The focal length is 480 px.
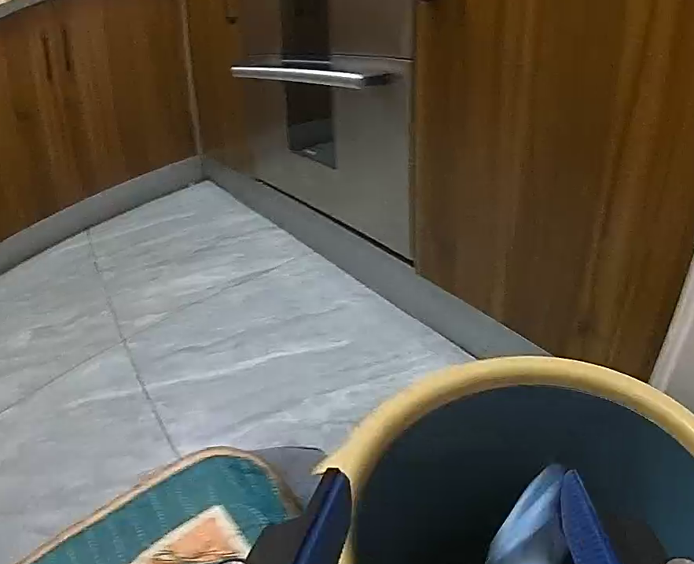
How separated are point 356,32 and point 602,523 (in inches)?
28.34

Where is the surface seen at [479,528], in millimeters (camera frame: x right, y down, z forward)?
(113, 219, 381)

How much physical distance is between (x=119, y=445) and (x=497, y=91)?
0.69 m

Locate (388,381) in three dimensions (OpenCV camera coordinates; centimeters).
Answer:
(5.9, 14.4, 69.2)

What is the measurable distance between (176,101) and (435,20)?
3.716ft

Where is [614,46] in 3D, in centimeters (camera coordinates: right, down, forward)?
(22.2, -22.6, 35.3)

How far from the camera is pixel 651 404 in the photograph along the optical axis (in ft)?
0.88

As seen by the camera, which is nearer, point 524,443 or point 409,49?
point 524,443

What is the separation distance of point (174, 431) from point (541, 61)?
0.66 m

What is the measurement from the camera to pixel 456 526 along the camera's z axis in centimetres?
36.6

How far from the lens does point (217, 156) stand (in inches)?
55.54

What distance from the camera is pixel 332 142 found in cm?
82.2

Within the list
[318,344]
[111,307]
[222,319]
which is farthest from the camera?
[111,307]

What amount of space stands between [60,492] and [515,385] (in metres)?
0.64

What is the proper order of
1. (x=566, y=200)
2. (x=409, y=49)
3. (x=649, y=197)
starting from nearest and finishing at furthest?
(x=649, y=197) < (x=566, y=200) < (x=409, y=49)

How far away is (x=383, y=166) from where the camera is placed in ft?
2.37

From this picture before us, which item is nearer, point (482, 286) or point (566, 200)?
point (566, 200)

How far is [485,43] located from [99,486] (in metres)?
0.74

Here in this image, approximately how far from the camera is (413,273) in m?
0.76

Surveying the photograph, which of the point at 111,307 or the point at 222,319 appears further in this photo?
the point at 111,307

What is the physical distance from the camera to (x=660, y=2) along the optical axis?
11.74 inches

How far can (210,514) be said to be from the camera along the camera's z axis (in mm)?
267

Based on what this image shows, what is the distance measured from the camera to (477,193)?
57.3cm
